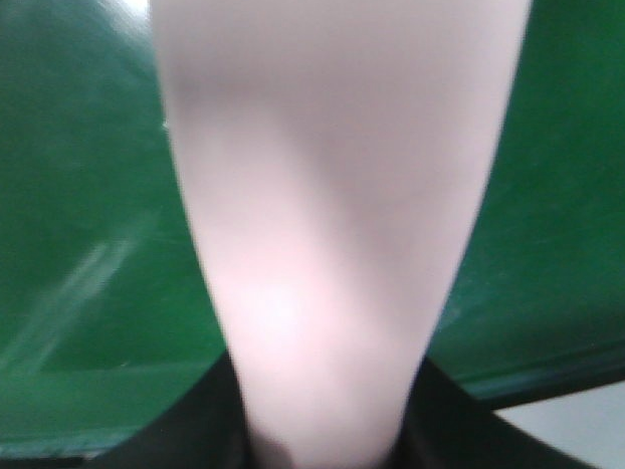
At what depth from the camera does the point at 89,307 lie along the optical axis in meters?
0.18

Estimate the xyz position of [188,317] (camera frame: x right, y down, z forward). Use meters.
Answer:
(-0.045, 0.030, 0.182)

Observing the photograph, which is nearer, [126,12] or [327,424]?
[327,424]

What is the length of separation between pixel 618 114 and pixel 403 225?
11.1 cm

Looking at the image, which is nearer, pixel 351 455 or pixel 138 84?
pixel 351 455

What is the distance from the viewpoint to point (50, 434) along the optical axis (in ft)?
0.69

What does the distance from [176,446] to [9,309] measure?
147 mm

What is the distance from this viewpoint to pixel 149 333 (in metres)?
0.18

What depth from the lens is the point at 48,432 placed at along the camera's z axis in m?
0.21

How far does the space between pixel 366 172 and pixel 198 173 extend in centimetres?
2.6

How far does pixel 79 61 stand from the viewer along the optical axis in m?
0.14

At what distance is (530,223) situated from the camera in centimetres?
16.3

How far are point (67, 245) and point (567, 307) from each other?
17.3cm

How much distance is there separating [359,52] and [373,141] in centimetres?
1.2

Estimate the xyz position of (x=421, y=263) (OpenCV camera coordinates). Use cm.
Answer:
(1.7, 0.4, 7.7)

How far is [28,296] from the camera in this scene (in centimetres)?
17.9

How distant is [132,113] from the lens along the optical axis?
14.9 centimetres

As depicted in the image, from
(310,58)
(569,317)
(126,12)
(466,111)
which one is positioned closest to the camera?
(310,58)

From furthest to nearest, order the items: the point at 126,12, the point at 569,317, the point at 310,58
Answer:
the point at 569,317
the point at 126,12
the point at 310,58

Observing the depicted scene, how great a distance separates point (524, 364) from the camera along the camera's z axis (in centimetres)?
18.7

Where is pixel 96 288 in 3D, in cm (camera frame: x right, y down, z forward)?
(-7.6, 1.9, 17.7)

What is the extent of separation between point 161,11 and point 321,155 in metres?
0.05
